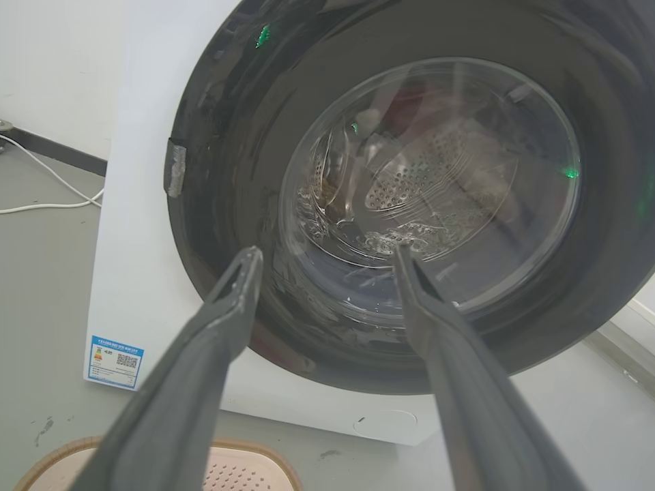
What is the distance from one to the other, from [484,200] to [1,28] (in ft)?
3.579

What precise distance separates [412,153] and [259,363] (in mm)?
356

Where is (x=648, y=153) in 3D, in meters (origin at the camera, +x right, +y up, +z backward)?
(0.275, 0.079, -0.269)

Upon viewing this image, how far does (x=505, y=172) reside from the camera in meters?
0.361

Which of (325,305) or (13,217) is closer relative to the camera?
(325,305)

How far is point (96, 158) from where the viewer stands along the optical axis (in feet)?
3.060

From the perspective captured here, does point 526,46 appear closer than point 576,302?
Yes

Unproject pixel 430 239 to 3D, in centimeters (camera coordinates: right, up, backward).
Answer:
(13.2, 0.7, -43.1)

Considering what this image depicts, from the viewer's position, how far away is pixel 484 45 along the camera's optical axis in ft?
0.809

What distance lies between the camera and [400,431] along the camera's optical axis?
0.632m

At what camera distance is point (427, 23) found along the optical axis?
236mm

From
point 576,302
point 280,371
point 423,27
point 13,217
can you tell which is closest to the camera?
point 423,27

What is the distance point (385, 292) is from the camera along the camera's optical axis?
44.1 centimetres

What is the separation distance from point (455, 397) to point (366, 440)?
0.714 meters

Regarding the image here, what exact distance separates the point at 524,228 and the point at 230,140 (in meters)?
0.327

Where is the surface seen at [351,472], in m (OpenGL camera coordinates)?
(0.044, -0.416, -0.614)

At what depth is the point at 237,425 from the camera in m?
0.589

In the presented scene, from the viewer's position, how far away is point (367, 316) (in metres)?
0.432

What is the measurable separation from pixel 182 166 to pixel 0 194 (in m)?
0.808

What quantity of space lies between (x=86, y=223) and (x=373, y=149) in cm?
77.8

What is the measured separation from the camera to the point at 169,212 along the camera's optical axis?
309 millimetres

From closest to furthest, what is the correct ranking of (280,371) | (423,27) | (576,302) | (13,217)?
1. (423,27)
2. (576,302)
3. (280,371)
4. (13,217)

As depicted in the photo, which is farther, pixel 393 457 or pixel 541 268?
pixel 393 457
